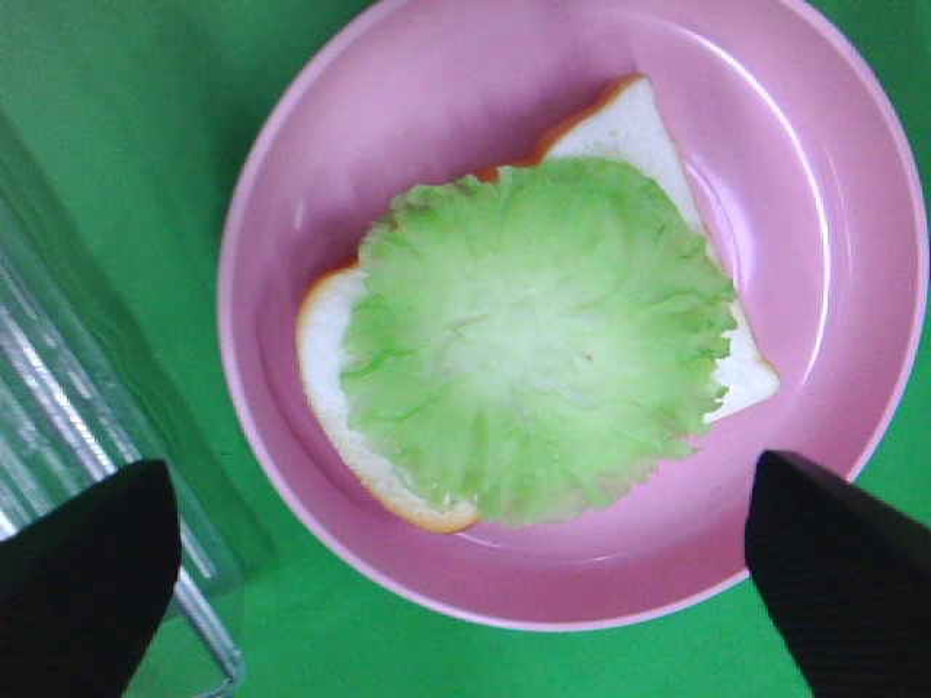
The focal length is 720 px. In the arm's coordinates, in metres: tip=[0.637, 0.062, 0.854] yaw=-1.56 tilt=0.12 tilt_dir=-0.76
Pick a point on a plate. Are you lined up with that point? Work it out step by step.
Plate: pixel (434, 90)
Where the gripper would land: (430, 337)
Gap right in the image: about 0.002 m
Gap up in the image: about 0.070 m
Image right, in the arm's axes = (cos(yaw), sin(yaw)) = (cos(-1.56), sin(-1.56)) = (0.011, -1.000)
Image up, in the arm's axes = (-sin(yaw), cos(yaw)) = (1.000, 0.011)
Move = gap right * image right + gap up * image up = 0.002 * (0.011, -1.000) + 0.070 * (1.000, 0.011) = (0.070, -0.001) m
Goal = tip + move = (0.637, 0.062) + (0.070, -0.001) = (0.707, 0.061) m
Distance to move = sqrt(0.070^2 + (-0.001)^2) = 0.070 m
Lined up (within 0.02 m)? 0.070 >= 0.02, so no
